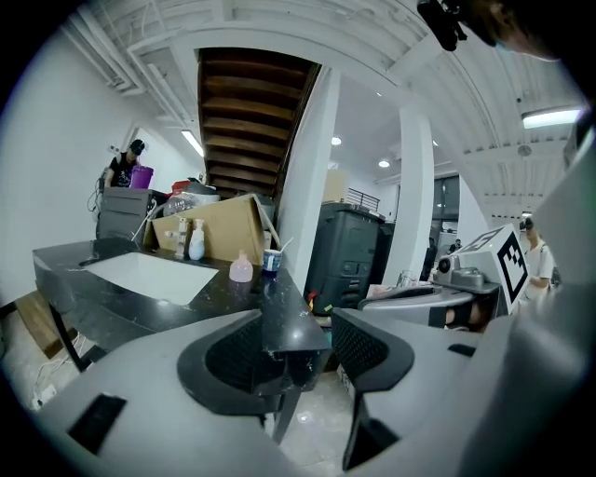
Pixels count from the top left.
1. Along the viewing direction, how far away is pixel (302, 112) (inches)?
63.7 inches.
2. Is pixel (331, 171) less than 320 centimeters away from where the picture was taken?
Yep.
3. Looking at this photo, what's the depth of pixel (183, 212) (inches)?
21.4 inches.
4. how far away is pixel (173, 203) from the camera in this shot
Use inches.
25.4 inches.
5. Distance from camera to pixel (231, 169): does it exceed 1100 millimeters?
Yep.
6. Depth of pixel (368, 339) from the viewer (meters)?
0.069 meters.
